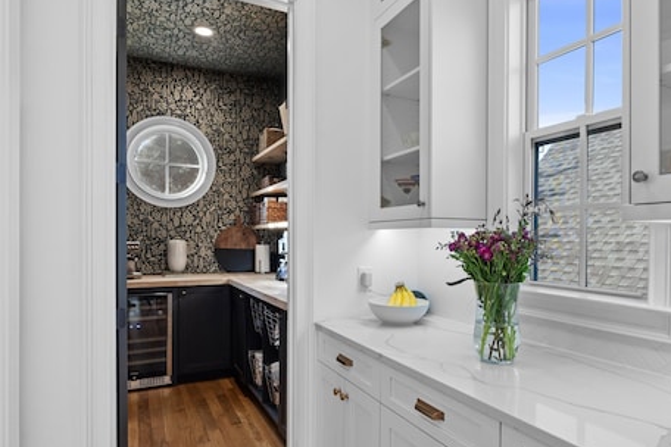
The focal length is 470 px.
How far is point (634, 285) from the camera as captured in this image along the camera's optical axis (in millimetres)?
1461

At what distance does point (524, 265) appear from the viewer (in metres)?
1.49

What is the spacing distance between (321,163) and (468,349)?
1083mm

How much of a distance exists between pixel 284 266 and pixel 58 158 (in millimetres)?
2262

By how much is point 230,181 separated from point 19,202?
3.02m

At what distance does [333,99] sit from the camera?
2284 mm

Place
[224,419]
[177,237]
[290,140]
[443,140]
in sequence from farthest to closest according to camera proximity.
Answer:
1. [177,237]
2. [224,419]
3. [290,140]
4. [443,140]

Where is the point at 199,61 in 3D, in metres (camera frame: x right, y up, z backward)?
(-1.23, 1.47, -4.45)

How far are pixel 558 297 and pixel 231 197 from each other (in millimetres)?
3634

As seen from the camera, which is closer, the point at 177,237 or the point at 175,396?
the point at 175,396

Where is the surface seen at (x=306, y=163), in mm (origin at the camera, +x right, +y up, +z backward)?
(-129, 273, -2209)

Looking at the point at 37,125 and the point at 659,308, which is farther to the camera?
the point at 37,125

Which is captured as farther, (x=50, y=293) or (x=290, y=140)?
(x=290, y=140)

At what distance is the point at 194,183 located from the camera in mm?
4630

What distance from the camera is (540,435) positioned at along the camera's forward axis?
97 cm

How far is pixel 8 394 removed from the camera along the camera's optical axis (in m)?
1.63

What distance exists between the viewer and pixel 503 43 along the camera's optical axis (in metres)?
1.91

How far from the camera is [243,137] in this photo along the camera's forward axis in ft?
15.7

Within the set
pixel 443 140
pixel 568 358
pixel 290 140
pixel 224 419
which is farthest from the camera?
pixel 224 419

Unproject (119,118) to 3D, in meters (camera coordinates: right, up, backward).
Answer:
(-0.88, 0.43, -2.00)

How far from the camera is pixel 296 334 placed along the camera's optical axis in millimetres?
2219

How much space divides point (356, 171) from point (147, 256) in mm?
2837

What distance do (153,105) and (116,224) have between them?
291cm
